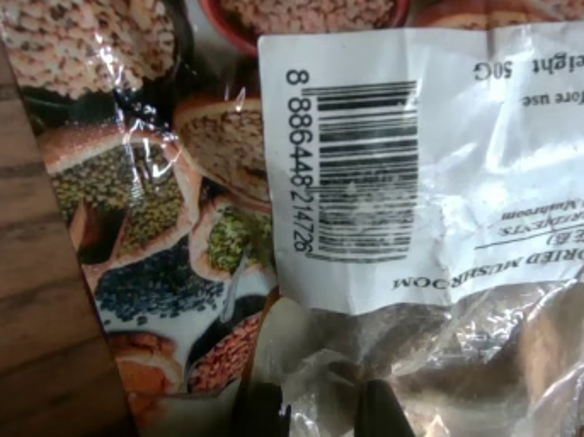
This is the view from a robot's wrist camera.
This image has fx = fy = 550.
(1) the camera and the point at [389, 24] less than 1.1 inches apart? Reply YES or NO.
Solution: NO
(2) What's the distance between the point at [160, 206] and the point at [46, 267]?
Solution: about 0.6 inches
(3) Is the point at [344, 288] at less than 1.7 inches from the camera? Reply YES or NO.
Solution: NO
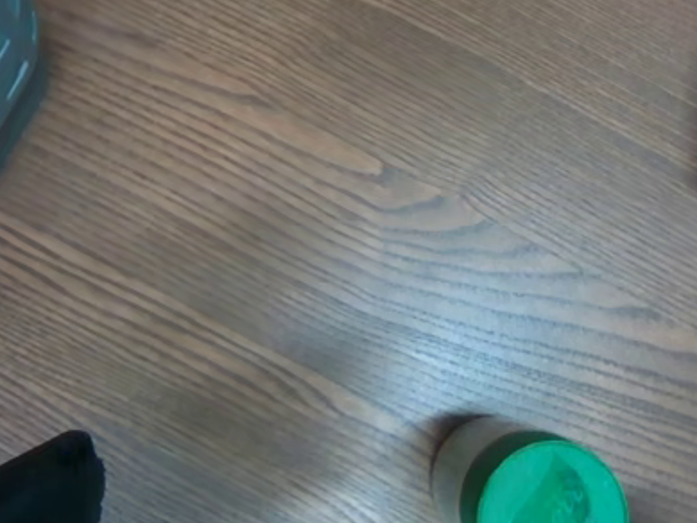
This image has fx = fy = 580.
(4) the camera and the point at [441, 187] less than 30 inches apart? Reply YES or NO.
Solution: YES
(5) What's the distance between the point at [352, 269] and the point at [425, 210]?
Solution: about 2.2 inches
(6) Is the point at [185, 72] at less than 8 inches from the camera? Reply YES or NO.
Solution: NO
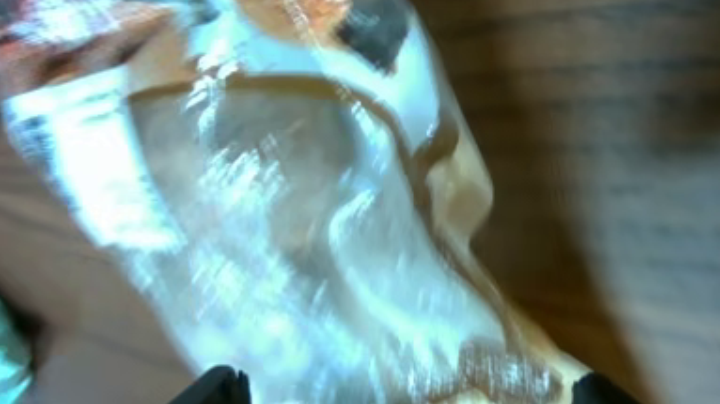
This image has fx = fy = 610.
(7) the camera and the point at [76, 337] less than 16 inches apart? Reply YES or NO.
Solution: YES
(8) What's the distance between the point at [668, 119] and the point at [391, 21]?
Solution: about 2.0 inches
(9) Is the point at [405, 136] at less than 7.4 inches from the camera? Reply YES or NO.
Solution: YES
